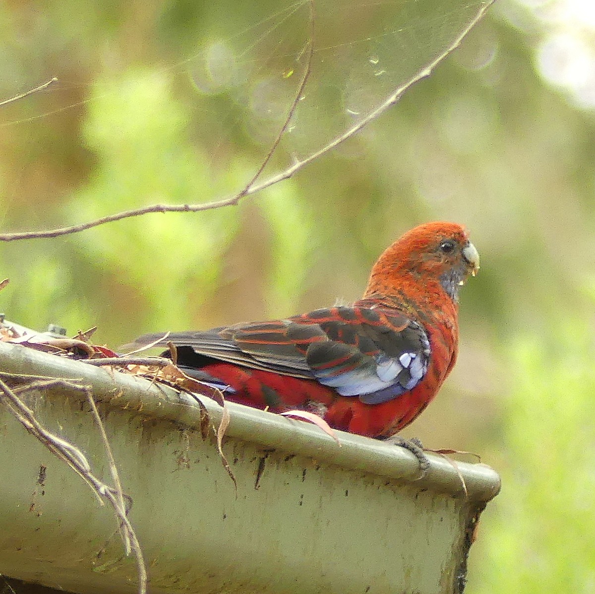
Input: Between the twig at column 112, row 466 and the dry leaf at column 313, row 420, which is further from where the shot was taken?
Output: The dry leaf.
